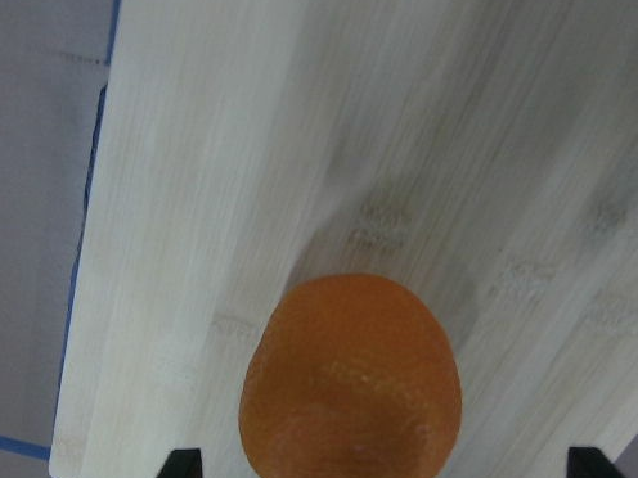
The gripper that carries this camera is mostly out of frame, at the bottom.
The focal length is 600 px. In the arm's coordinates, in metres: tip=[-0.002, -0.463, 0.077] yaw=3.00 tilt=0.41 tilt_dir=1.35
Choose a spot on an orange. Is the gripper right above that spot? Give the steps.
Orange: pixel (350, 413)
Where the gripper would land: (378, 456)
Error right in the picture ≈ -0.008 m
Error up in the picture ≈ 0.013 m
Picture right, in the arm's axes = (cos(yaw), sin(yaw)) = (cos(3.00), sin(3.00)) = (-0.990, 0.141)
Picture up, in the arm's axes = (-sin(yaw), cos(yaw)) = (-0.141, -0.990)
Move = error right · picture right + error up · picture up = -0.008 · (-0.990, 0.141) + 0.013 · (-0.141, -0.990) = (0.006, -0.014) m
Goal = tip + move = (-0.002, -0.463) + (0.006, -0.014) = (0.004, -0.477) m
Distance to move = √(0.006² + (-0.014)²) = 0.015 m
Lined up (within 0.02 m)? 0.015 < 0.02, so yes
